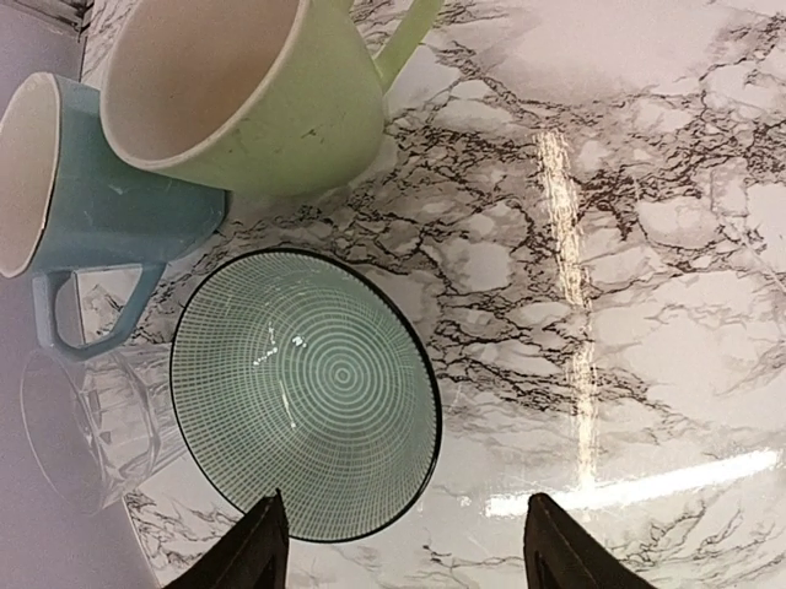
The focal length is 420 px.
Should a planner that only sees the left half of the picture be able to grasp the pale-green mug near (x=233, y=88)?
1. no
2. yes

2

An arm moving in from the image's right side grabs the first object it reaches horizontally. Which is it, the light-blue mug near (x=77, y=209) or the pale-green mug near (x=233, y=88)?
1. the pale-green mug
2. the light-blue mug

1

